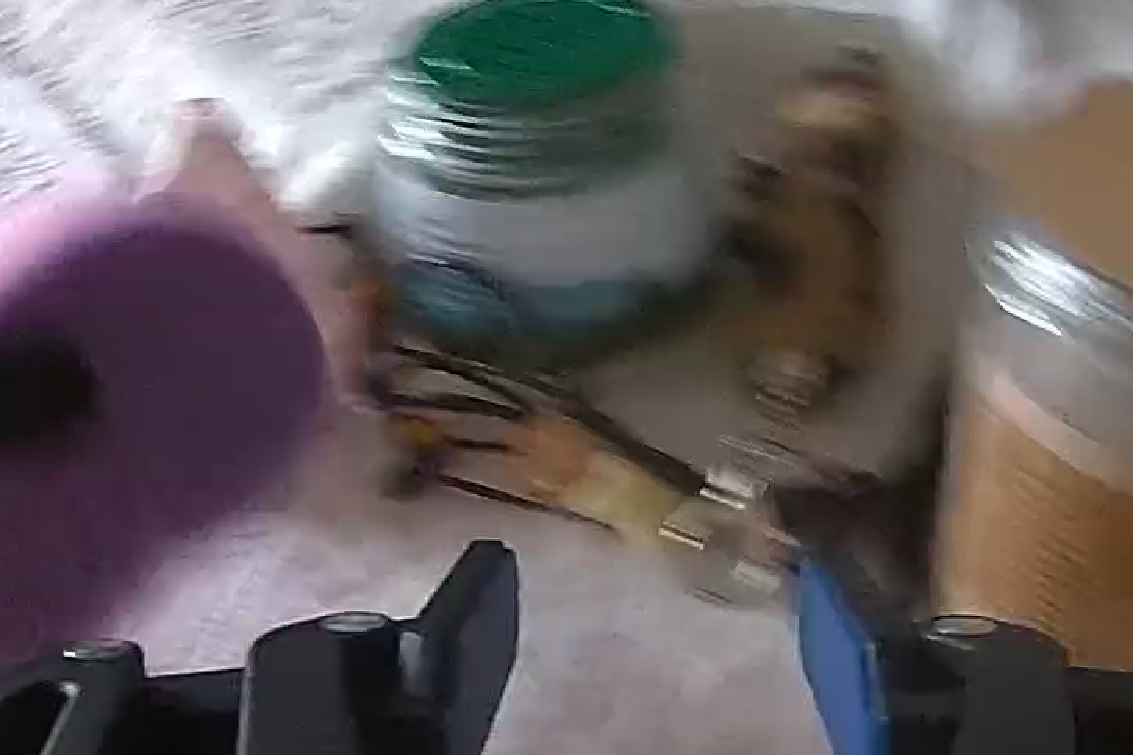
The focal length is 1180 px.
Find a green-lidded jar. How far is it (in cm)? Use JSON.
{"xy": [546, 218], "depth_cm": 25.5}
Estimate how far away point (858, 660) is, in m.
0.10
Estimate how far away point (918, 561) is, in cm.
23.8
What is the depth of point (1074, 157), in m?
0.18
